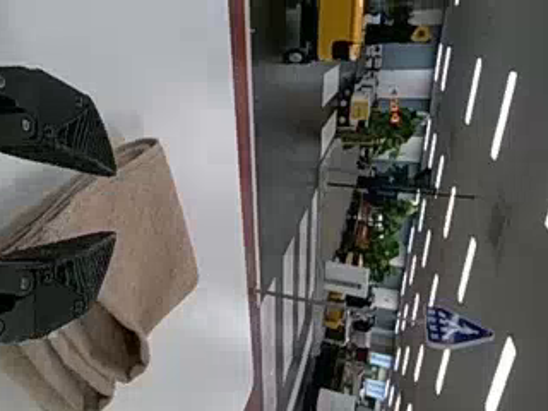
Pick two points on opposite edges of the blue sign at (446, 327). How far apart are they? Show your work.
Physical size: about 46.2 cm
Endpoints: (427, 327), (483, 327)
Apparent size = 483 - 427 = 56 px
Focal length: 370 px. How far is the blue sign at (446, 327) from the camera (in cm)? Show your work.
Distance from the camera = focal length * physical size / apparent size = 370 * 46.2 / 56 = 305.2 cm
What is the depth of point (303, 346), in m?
6.808
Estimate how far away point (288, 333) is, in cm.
542.5
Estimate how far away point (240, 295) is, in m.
0.753
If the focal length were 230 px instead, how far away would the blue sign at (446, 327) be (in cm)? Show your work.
Distance from the camera = focal length * physical size / apparent size = 230 * 46.2 / 56 = 189.8 cm
